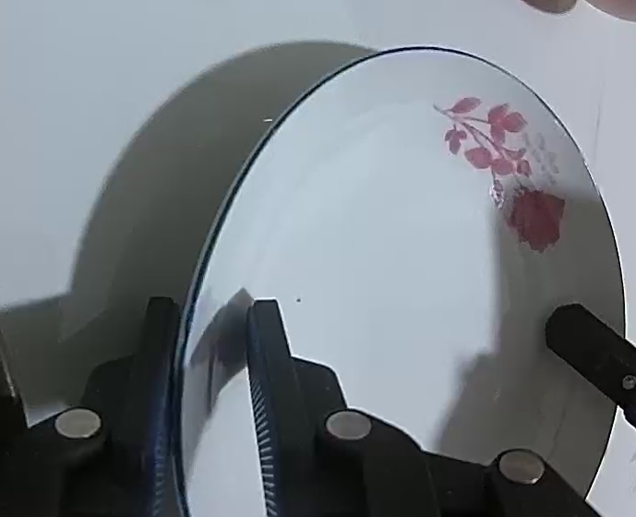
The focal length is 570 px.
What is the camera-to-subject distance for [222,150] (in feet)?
0.459

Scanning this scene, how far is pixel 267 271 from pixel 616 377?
128 millimetres

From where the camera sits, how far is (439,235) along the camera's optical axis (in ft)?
0.577

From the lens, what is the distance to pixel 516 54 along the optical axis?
0.718 feet

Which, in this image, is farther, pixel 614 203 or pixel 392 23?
pixel 614 203

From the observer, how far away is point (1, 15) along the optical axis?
10.8 centimetres

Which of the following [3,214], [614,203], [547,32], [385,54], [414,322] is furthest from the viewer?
[614,203]

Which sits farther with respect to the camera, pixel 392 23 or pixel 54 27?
pixel 392 23

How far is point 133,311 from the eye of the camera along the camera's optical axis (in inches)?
4.92

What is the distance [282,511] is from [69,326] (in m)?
0.069

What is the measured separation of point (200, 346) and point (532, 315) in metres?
0.132

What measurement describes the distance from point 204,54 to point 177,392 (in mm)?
86

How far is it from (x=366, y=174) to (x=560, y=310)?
0.095 m

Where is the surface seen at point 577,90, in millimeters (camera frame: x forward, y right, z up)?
(247, 129, 74)

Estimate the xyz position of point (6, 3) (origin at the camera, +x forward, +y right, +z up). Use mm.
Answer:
(109, -73, 60)

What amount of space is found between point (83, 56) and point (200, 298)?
2.56 inches

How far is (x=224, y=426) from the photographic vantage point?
0.124 meters

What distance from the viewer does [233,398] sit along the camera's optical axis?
0.127 meters

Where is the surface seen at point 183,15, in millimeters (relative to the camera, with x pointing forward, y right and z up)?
(135, -34, 64)

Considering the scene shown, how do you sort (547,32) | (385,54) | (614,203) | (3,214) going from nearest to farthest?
(3,214)
(385,54)
(547,32)
(614,203)

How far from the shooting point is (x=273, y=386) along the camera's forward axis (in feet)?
0.310

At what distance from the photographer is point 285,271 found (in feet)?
0.471
